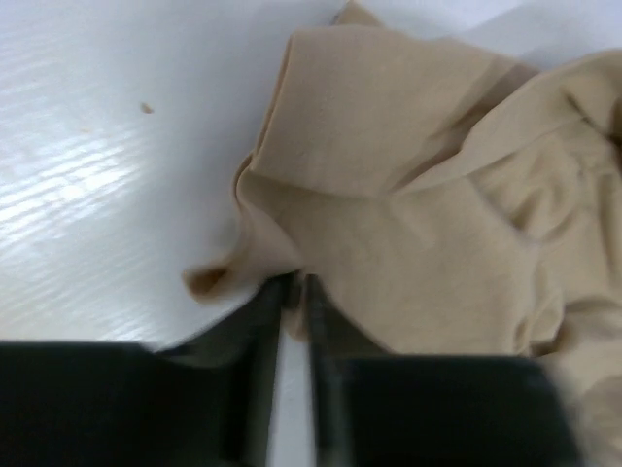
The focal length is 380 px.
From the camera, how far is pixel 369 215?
15.3cm

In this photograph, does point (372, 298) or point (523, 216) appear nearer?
point (372, 298)

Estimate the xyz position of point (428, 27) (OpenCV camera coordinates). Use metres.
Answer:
(0.053, -0.093, 0.169)

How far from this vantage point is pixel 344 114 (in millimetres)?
136

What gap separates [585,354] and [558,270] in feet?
0.173

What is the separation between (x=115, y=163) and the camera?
0.470ft

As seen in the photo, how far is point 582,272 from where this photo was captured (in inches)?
8.05

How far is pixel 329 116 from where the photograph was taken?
135mm

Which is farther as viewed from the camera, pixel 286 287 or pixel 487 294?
pixel 487 294

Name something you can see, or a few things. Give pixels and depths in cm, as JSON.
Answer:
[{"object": "tan t-shirt", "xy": [409, 195], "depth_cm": 15.5}]

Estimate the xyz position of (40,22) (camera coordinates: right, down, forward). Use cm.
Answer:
(-9.0, -7.1, 12.5)

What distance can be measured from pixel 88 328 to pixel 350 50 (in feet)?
0.486

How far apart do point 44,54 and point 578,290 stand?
10.50 inches

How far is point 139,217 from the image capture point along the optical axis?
150 mm

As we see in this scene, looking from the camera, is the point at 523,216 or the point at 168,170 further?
the point at 523,216

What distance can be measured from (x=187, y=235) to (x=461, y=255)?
11.8 centimetres

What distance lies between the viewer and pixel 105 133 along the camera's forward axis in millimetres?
140

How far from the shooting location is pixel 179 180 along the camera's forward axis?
0.498 ft
